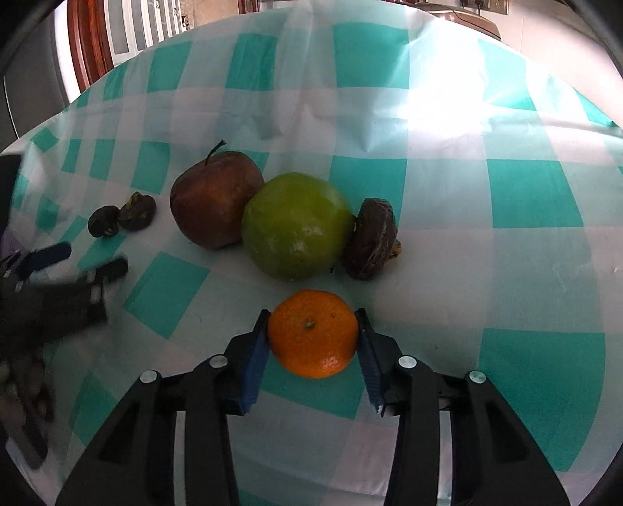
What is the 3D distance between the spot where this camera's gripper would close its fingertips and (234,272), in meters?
0.061

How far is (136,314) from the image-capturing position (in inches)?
5.02

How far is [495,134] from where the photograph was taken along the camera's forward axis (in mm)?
111

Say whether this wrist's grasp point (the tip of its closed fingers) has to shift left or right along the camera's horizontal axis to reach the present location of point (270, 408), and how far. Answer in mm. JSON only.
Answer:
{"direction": "left", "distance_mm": 22}

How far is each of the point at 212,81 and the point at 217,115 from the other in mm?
36

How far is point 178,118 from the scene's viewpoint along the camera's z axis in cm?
17.5

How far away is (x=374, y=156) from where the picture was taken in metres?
0.158

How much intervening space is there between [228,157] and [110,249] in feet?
0.498

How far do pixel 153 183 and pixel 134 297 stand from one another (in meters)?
0.132

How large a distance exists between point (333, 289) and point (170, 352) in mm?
102

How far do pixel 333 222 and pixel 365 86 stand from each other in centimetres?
11.2

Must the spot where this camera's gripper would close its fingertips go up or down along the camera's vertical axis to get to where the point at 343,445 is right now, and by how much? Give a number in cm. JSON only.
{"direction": "down", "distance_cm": 4.8}

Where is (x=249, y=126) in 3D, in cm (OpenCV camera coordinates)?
(-5.4, -11.2, 17.4)

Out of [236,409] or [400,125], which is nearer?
[236,409]

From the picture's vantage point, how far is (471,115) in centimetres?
11.9

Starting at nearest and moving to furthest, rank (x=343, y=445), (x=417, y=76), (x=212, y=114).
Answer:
1. (x=343, y=445)
2. (x=417, y=76)
3. (x=212, y=114)

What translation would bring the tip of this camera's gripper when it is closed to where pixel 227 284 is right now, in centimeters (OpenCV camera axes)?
(-5.4, -2.1, 1.3)

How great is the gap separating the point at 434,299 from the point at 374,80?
148mm

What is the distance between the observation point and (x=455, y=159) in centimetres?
12.5

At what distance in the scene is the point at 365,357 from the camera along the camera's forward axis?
3.59 inches

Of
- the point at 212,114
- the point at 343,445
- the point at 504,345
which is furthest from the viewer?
the point at 212,114

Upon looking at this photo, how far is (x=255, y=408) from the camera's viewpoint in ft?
0.320

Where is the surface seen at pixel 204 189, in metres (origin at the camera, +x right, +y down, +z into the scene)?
(-0.063, -0.040, 0.125)

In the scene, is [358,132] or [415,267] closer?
[415,267]

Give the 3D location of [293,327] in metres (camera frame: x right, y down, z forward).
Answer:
(-0.008, 0.029, 0.097)

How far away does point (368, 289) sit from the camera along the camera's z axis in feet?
0.398
